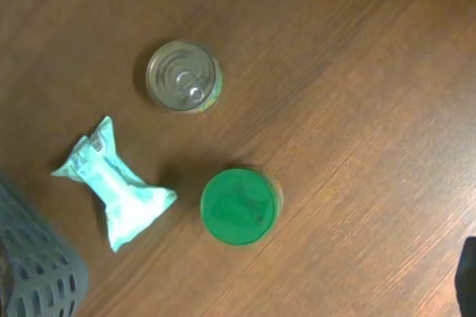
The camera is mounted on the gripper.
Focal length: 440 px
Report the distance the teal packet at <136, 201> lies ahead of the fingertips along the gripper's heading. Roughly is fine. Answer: 29 cm.
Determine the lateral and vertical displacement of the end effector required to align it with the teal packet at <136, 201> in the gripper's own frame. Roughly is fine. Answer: Left 10 cm; down 21 cm.
